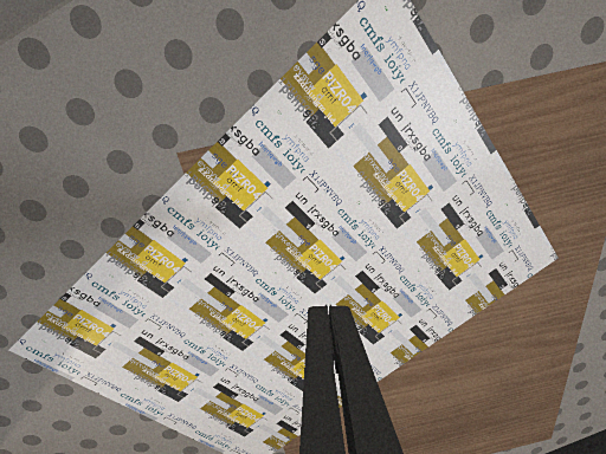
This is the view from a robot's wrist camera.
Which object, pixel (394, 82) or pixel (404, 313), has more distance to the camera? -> pixel (404, 313)
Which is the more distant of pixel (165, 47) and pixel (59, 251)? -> pixel (59, 251)
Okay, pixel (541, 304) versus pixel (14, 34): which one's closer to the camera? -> pixel (14, 34)
